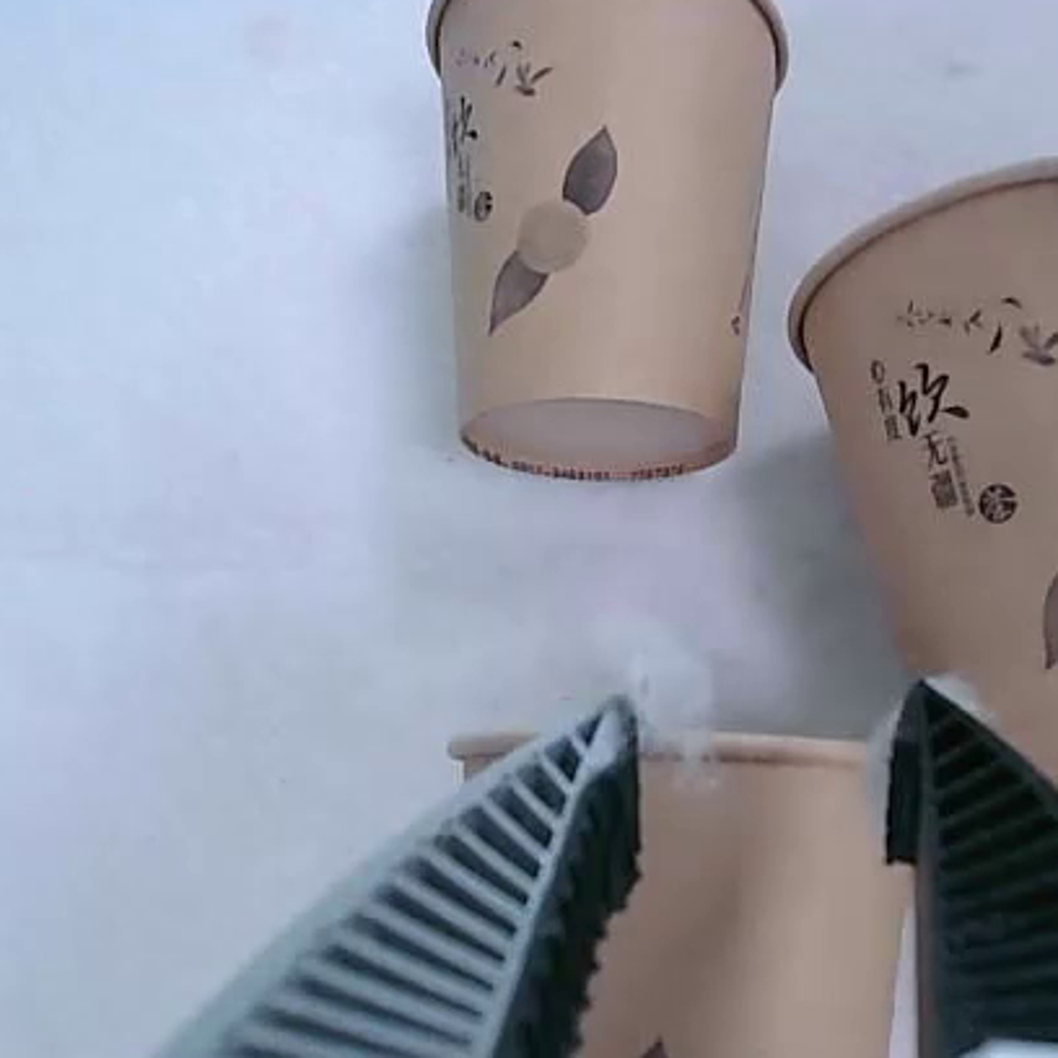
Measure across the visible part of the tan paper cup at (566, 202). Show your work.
Real span ≈ 5.5 cm
Opposite edges: (449, 202), (758, 202)
Span in the image = 758 - 449 = 309 px
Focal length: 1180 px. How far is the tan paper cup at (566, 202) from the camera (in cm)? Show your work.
Depth = focal length × real span / span in the image = 1180 × 5.5 / 309 = 21.0 cm
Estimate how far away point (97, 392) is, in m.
0.277
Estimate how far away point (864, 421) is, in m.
0.184
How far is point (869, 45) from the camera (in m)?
0.272
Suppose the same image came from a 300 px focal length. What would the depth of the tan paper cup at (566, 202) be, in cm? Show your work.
Depth = focal length × real span / span in the image = 300 × 5.5 / 309 = 5.3 cm
